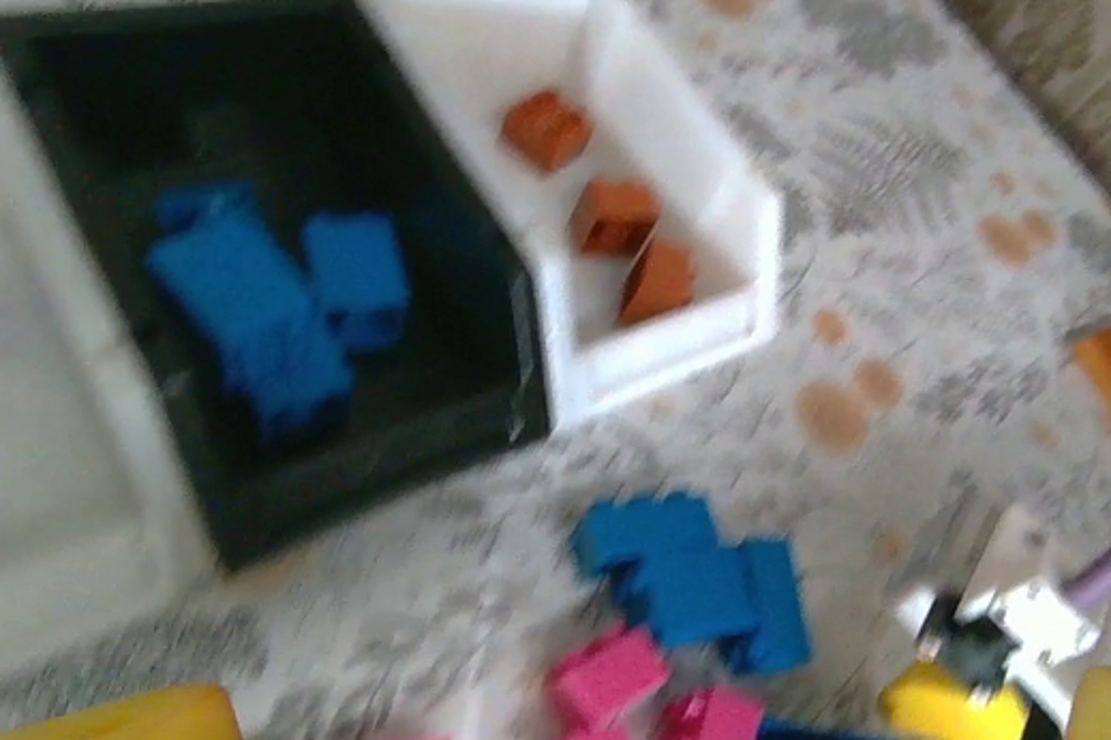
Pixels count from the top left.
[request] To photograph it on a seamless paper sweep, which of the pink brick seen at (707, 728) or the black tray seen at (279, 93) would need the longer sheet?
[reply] the black tray
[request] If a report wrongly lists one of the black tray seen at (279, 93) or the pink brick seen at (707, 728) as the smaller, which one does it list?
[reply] the black tray
